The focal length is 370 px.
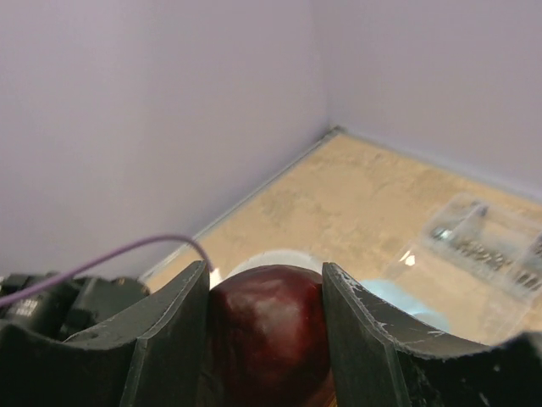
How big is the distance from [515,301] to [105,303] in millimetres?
570

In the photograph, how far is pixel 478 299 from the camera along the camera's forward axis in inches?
22.45

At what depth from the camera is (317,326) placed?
0.125m

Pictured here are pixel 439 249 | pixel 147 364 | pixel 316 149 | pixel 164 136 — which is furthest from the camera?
pixel 316 149

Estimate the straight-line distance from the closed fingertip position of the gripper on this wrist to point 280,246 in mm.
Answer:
613

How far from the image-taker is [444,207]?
28.26 inches

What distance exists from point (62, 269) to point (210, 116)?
17.02 inches

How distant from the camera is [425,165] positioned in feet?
2.701

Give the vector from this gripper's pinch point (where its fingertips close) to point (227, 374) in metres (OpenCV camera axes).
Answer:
(-0.014, 0.029, -0.025)

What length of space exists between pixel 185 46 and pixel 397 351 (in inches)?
29.37

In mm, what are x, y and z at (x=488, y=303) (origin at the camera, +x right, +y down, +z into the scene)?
(337, 154, 562)

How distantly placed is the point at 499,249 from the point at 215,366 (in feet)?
2.097

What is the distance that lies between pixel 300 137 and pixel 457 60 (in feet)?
1.428

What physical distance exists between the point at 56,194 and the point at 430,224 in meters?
0.692

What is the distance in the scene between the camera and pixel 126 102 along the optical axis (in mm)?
677

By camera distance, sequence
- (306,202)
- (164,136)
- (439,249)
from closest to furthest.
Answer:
(439,249) → (164,136) → (306,202)

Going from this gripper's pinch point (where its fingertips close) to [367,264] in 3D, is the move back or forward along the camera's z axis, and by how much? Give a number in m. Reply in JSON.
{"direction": "forward", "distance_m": 0.523}

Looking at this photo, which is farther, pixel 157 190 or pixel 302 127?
pixel 302 127

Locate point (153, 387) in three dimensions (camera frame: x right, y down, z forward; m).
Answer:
(-0.023, 0.036, 0.070)

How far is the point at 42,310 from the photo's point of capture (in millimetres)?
355

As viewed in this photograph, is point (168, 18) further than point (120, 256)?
No

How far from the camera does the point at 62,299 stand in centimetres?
37.1

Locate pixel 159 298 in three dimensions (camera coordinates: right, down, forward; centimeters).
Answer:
(-3.0, 2.6, 9.9)

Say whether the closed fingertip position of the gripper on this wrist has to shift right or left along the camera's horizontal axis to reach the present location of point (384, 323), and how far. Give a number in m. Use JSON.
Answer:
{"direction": "right", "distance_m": 0.027}

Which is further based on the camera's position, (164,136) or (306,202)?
(306,202)

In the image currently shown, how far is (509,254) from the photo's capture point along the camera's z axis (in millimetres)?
605

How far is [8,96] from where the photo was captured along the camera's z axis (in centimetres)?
56.0
